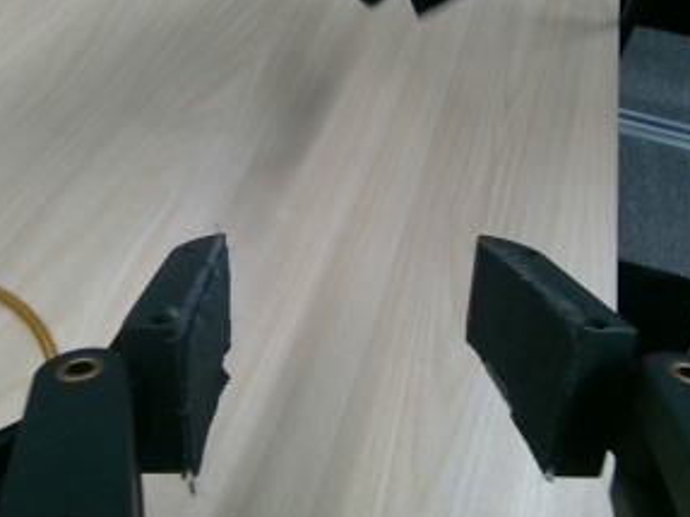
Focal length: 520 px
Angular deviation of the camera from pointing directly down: 35°
